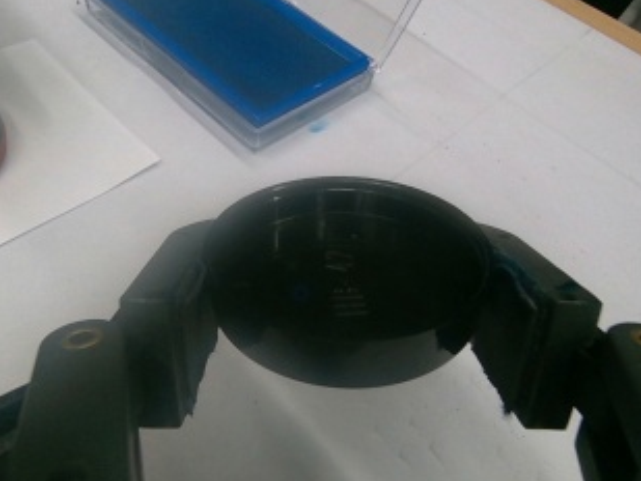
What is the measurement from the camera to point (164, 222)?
0.17m

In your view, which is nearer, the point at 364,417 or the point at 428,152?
the point at 364,417

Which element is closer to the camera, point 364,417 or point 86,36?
point 364,417

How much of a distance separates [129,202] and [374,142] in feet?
0.39

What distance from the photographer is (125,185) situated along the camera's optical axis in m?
0.18

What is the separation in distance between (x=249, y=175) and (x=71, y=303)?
0.288ft

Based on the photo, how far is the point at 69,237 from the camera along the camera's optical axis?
16.2 cm

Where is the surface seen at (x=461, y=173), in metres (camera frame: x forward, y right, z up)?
(0.227, 0.070, 0.033)

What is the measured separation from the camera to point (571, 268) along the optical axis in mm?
205

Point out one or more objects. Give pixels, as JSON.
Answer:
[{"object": "glossy black round cap", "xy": [345, 278]}]

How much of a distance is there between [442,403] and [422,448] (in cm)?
1.8

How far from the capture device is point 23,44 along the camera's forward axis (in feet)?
0.71

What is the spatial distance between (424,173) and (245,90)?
0.306 feet

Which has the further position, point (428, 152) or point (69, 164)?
point (428, 152)

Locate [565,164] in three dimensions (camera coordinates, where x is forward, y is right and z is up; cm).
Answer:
(24.8, 13.2, 4.1)

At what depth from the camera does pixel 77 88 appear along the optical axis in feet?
0.68

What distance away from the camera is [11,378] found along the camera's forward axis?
131 mm

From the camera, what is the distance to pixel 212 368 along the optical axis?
14.6 cm
